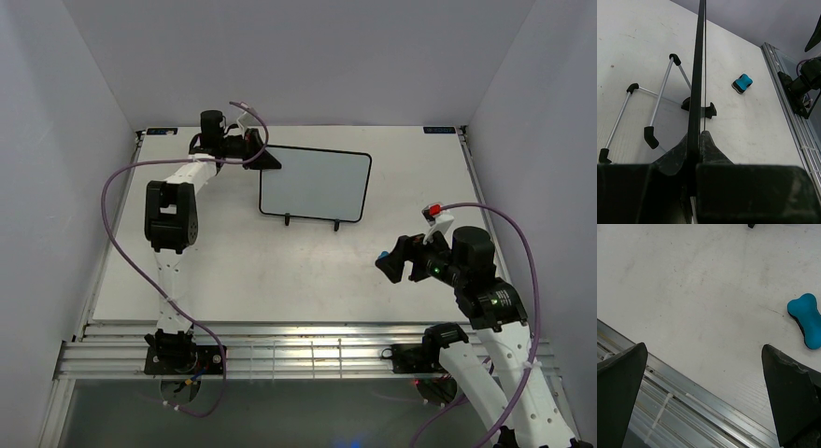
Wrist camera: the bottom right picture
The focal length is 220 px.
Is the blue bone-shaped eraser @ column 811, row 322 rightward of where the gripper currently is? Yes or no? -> Yes.
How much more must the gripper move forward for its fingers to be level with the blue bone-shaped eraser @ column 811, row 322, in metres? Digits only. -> 0.098
